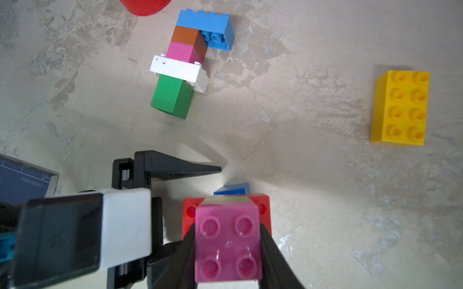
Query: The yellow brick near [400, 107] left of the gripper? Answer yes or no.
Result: No.
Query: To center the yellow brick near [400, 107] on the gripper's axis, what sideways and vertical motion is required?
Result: It's 15.8 centimetres to the right and 4.8 centimetres up.
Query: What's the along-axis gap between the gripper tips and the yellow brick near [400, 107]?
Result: Looks like 8.7 centimetres.
